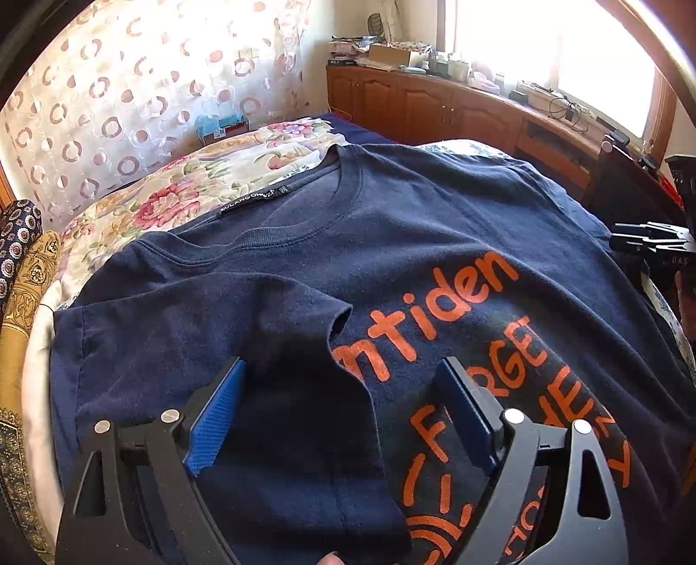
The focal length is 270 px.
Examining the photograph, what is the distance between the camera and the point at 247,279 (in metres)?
0.131

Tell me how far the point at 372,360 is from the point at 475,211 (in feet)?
0.495

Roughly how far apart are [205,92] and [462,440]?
76.83 inches

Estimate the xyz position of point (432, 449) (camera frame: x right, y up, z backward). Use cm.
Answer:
(3.9, -6.5, -9.5)

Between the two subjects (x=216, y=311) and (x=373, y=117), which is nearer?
(x=216, y=311)

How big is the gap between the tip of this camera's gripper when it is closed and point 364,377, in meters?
0.018

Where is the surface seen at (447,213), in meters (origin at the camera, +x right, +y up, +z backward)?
(0.081, 0.061, -0.187)

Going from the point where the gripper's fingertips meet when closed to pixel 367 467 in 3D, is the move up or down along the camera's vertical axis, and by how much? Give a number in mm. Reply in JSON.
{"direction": "down", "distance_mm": 32}

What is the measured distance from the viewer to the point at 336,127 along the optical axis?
1024mm

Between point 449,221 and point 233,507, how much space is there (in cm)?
20.9

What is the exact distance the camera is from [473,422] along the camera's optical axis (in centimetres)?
7.3

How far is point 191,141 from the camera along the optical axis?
1.363 metres

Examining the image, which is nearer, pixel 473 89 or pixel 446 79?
pixel 473 89

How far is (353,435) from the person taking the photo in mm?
93

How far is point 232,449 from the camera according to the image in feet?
0.299

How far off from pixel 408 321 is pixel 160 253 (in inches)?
6.49

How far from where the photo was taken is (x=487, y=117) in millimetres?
896

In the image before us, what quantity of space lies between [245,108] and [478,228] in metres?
1.874

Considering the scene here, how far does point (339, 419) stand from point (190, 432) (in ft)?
0.182

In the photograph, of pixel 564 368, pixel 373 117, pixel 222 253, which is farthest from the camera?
pixel 373 117

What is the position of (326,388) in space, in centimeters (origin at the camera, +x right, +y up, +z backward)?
(-0.5, -3.7, -10.1)

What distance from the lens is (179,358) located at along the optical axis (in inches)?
4.29

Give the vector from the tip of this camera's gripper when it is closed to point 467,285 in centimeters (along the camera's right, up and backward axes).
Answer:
(7.2, 3.9, -1.0)

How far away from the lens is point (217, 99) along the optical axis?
4.156 ft

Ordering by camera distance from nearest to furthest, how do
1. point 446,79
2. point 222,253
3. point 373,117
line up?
point 222,253
point 446,79
point 373,117

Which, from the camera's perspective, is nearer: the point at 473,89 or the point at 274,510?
the point at 274,510

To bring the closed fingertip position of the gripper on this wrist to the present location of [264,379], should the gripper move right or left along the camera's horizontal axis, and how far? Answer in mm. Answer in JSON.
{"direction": "left", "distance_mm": 32}
